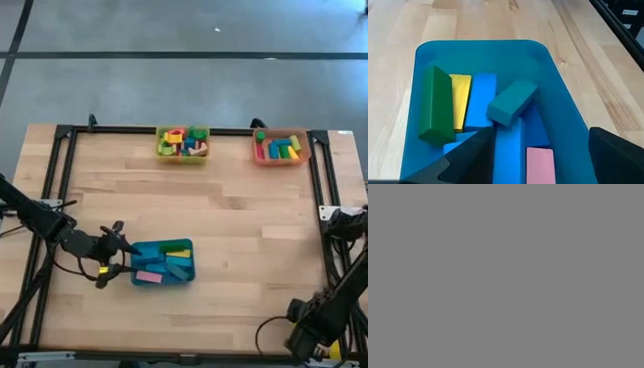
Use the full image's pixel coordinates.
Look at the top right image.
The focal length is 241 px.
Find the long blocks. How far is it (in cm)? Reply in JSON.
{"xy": [510, 104], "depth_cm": 21.2}
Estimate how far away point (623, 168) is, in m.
0.075
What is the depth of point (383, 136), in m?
0.228
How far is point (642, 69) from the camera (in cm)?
37.0
